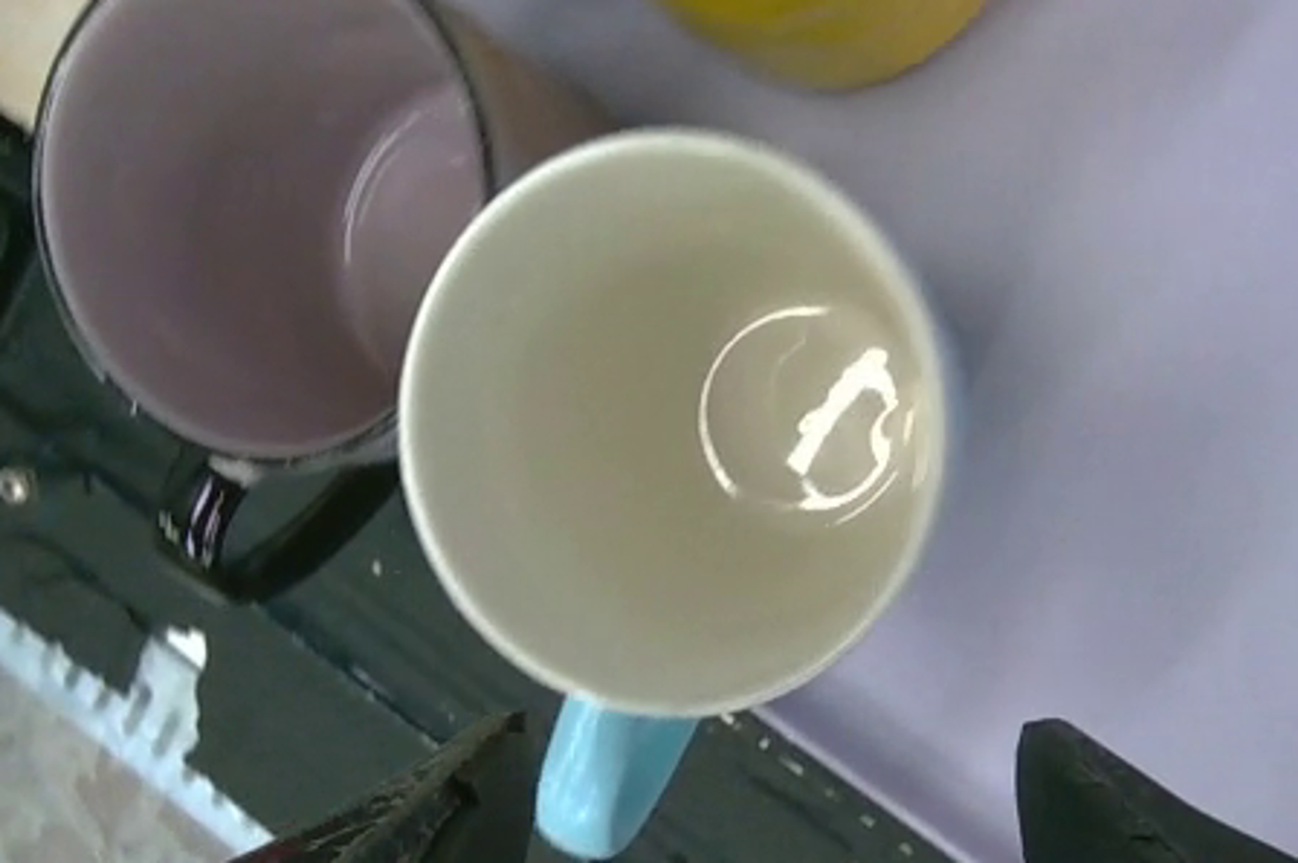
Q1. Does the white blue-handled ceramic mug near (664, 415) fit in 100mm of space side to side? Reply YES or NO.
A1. YES

